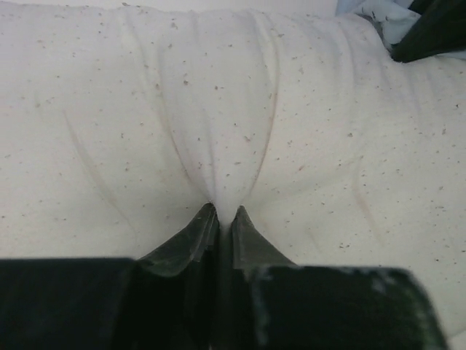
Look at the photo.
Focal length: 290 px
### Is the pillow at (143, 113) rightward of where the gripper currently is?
nope

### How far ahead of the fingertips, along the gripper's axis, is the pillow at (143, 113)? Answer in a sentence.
Depth-wise, along the approach, the pillow at (143, 113) lies in front of the fingers by 5.8 cm.

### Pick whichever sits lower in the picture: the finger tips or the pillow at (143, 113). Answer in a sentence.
The finger tips are lower in the picture.

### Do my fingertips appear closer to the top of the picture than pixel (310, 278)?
Yep.

